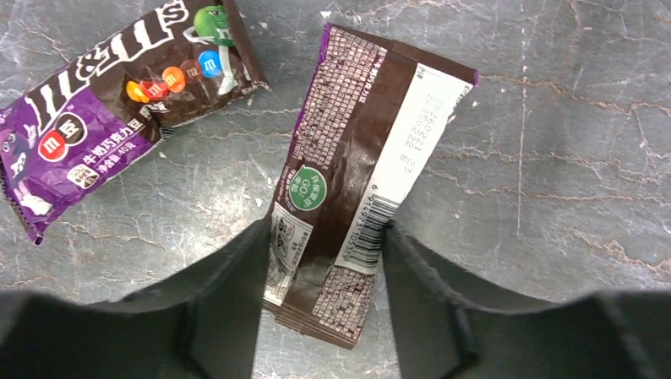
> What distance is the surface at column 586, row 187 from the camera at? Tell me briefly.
Estimated at 15.5cm.
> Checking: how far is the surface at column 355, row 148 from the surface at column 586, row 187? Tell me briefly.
It's about 10.3cm.
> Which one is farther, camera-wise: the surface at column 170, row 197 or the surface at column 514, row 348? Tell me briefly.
Probably the surface at column 170, row 197.
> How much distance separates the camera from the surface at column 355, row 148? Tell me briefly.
Roughly 13.1cm from the viewpoint.
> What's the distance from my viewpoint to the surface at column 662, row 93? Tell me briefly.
I'd say 15.1cm.
